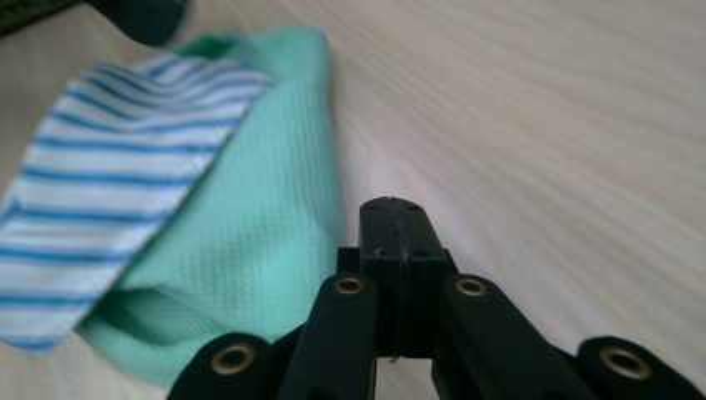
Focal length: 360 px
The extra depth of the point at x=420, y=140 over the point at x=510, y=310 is 105 millimetres.
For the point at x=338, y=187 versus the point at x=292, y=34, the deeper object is the point at x=292, y=34.
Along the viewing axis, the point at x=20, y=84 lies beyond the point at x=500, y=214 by 80 millimetres.
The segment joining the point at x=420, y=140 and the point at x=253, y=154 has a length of 74 millimetres.
